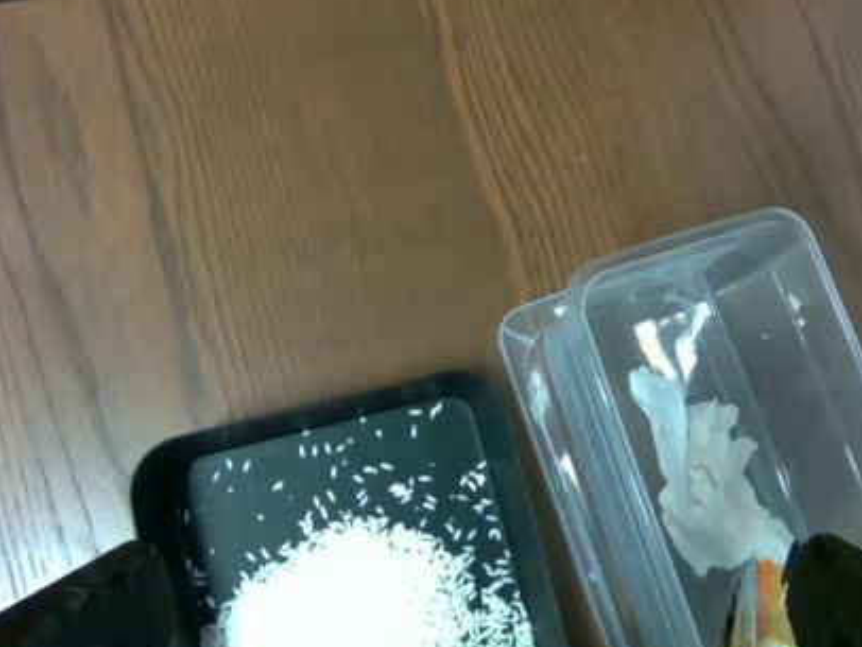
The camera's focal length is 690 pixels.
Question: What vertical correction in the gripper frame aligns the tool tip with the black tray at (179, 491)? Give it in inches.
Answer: 6.3 inches down

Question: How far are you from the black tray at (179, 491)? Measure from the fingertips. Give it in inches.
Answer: about 12.2 inches

